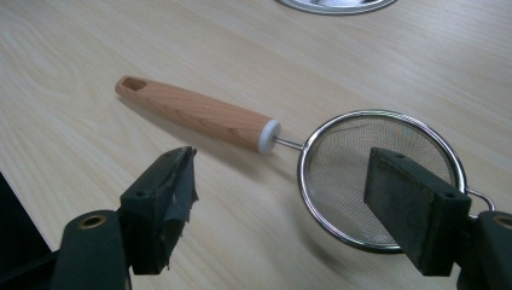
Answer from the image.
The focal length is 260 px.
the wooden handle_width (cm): 2
